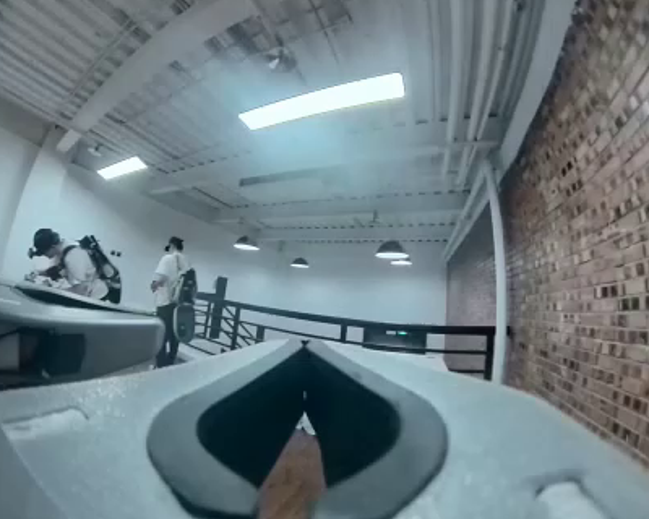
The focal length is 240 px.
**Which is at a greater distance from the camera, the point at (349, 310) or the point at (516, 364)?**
The farther one is the point at (349, 310).

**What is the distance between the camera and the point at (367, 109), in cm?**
The point at (367, 109) sits about 217 cm away.

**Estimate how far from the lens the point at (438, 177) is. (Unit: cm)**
Its depth is about 283 cm.

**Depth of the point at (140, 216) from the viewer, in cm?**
The camera is 395 cm from the point at (140, 216).

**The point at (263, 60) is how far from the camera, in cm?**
The camera is 159 cm from the point at (263, 60).

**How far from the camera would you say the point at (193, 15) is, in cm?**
Estimated at 90 cm.

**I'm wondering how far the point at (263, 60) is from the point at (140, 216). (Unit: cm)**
396 cm or so.

